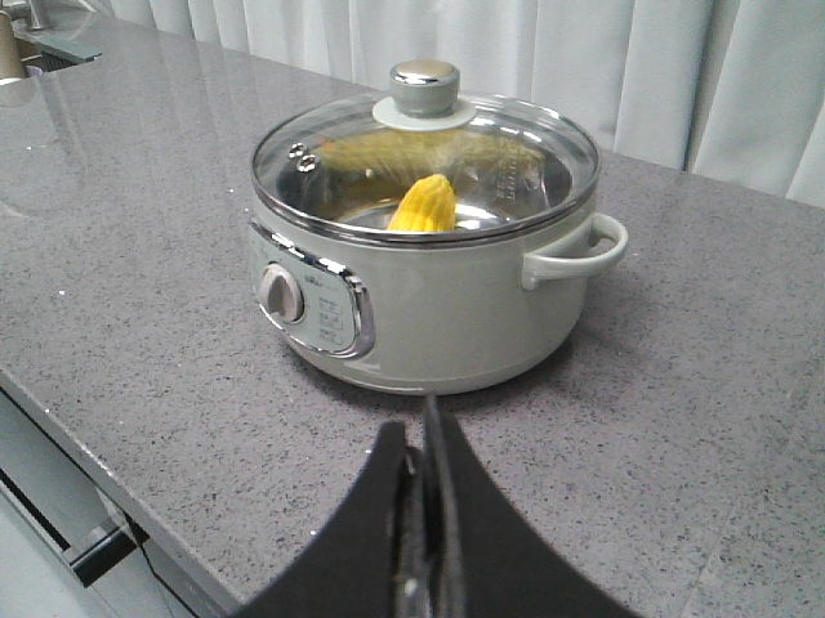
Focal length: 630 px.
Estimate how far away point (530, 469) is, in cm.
39.3
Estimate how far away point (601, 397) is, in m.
0.441
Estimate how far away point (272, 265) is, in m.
0.400
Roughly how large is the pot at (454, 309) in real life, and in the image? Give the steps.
True size ≈ 24.8 cm
Edges: (267, 315), (597, 150)
Size in pixels = √((597 − 267)² + (315 − 150)²) = 369 px
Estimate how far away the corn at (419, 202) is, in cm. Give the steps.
True size ≈ 4.2 cm
Edges: (400, 202), (455, 202)
Size in pixels = 455 − 400 = 55 px
Depth = focal length × true size ÷ size in pixels = 630 × 4.2 ÷ 55 = 48.1 cm
